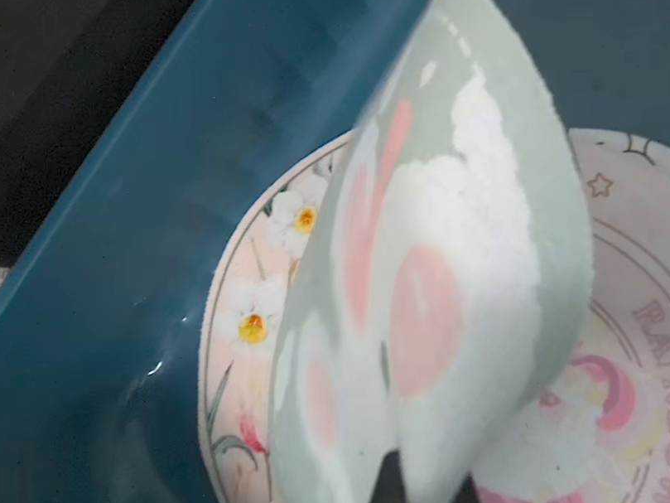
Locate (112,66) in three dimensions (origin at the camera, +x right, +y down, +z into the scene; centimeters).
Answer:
(-7.3, -5.9, 19.4)

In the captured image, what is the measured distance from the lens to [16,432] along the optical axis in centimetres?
22.2

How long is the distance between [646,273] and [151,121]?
175 millimetres

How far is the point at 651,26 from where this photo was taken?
0.20 m

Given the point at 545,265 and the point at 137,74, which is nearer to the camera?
the point at 545,265

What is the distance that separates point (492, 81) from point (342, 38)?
0.570 ft

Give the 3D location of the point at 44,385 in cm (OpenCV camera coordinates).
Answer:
(-10.1, 4.2, 22.7)

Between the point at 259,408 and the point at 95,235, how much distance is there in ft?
0.28

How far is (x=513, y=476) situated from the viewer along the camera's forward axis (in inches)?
7.08

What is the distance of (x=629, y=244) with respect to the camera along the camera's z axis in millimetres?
175

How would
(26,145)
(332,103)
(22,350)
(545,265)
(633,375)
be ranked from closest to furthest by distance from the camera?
1. (545,265)
2. (633,375)
3. (26,145)
4. (22,350)
5. (332,103)

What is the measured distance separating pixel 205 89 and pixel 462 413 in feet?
0.54

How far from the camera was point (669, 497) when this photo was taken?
6.19 inches

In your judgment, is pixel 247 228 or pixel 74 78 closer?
pixel 74 78

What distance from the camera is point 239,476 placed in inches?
9.14

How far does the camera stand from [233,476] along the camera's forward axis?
0.766 feet

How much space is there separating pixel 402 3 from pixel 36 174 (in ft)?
0.52

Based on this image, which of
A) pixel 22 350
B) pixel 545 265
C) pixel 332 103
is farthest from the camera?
pixel 332 103

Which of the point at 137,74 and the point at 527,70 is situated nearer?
the point at 527,70

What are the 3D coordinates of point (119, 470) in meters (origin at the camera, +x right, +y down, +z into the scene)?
(-0.079, 0.075, 0.245)

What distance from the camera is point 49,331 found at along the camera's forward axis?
0.719ft

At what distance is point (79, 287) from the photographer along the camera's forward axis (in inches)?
8.62

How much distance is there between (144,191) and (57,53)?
58mm
